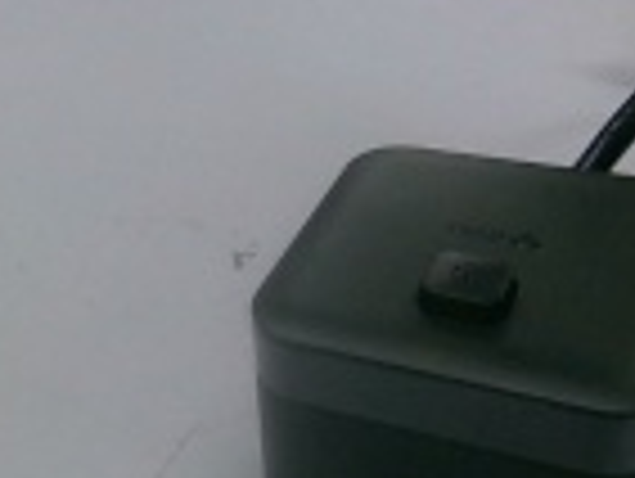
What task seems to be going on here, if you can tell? Unclear; possibly pressing a button
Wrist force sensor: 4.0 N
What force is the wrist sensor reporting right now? 4.0 N
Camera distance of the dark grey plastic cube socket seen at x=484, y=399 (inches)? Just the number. 5.3
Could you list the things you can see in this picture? dark boxy device, raised button, black cable, pale surface
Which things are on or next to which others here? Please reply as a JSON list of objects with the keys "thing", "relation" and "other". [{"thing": "button", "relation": "on", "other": "dark box"}, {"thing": "dark box", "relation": "on", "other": "pale surface"}, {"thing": "black cable", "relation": "next to", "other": "dark box"}]
